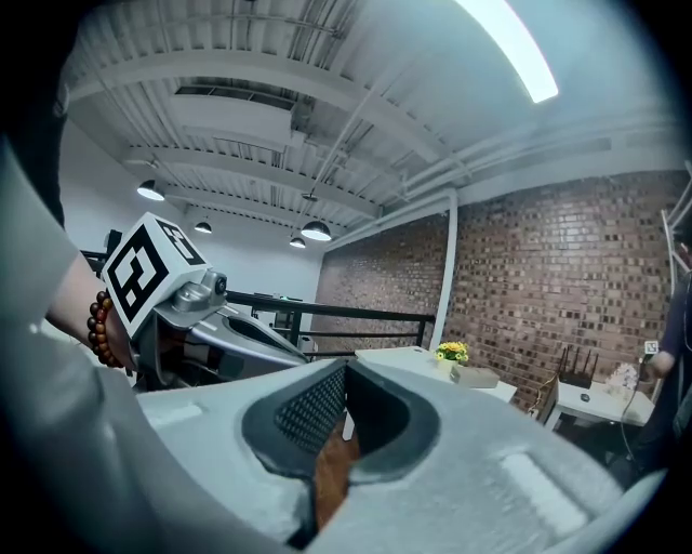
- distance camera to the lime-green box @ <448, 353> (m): not in view
- viewer distance to the box @ <476, 377> (m): 0.61
- distance camera to pixel <336, 318> (m): 4.34
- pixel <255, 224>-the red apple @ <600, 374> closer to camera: no red apple visible
- depth to pixel <378, 195> (m): 2.92
